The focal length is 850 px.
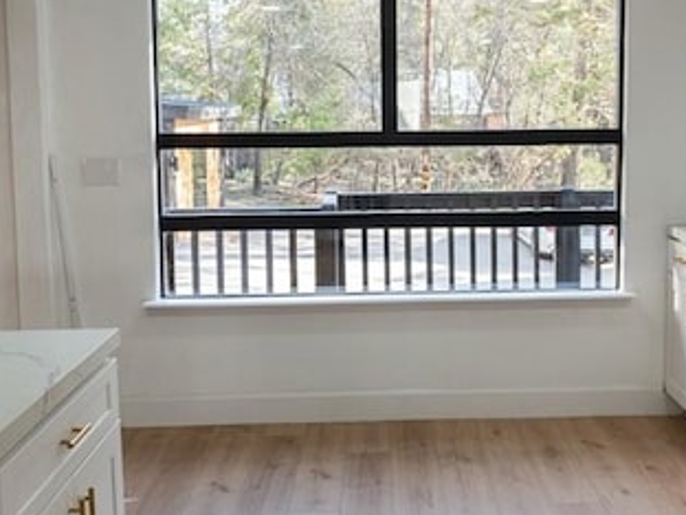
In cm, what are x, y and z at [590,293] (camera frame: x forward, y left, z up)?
(400, -118, -17)

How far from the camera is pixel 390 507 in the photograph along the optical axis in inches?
127

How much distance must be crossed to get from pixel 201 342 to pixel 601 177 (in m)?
2.07

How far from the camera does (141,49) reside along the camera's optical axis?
12.8ft

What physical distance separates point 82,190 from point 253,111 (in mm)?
878

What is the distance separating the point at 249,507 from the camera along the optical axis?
10.7ft

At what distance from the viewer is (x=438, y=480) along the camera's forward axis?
11.2 ft

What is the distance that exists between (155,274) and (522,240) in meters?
1.76

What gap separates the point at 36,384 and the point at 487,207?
104 inches

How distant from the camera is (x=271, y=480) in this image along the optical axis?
349 centimetres

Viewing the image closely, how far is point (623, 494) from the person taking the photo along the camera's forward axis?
128 inches

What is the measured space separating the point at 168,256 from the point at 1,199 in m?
0.79

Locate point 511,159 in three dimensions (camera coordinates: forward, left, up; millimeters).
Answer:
(4006, -805, 469)

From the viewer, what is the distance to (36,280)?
4007 mm

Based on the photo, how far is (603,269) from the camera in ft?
13.4

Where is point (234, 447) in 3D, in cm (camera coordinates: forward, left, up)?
(386, 48, -84)

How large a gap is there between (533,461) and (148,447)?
5.55ft

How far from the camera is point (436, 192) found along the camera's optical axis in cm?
405
